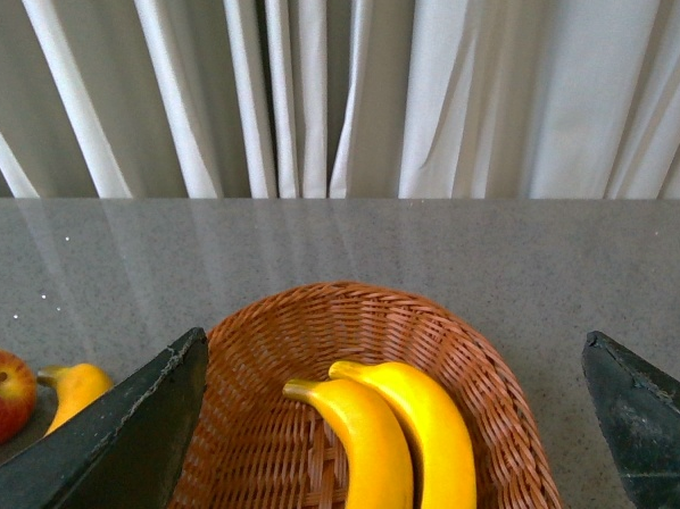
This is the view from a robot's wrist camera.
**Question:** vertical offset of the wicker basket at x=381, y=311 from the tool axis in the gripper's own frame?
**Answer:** Down: 0.166m

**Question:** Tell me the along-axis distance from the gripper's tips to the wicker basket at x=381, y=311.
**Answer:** Approx. 0.217m

